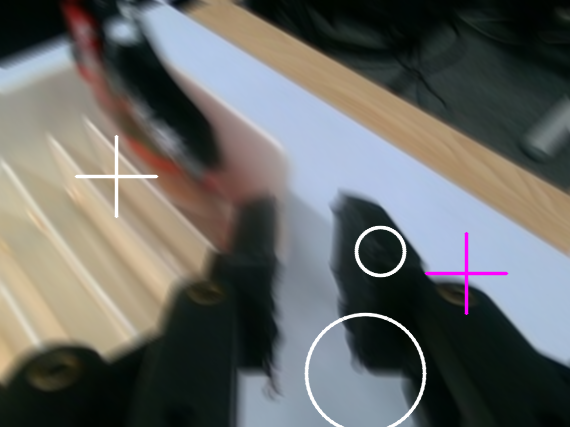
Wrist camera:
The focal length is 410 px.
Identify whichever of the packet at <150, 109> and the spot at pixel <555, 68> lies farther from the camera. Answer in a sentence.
That would be the spot at pixel <555, 68>.
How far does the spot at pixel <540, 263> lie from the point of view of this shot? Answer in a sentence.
The spot at pixel <540, 263> sits about 261 mm away.
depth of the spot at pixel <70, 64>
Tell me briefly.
Close to 198 mm.
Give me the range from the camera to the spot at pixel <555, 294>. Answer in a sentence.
The spot at pixel <555, 294> sits about 249 mm away.
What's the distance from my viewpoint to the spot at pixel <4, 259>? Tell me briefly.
Looks like 224 mm.
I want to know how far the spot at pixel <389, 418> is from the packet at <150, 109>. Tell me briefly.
Estimated: 178 mm.
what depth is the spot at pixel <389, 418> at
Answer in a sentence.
It's about 201 mm away.
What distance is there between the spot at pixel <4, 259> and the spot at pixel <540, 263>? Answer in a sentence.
That's roughly 322 mm.
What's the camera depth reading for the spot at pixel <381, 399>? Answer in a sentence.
I'd say 205 mm.
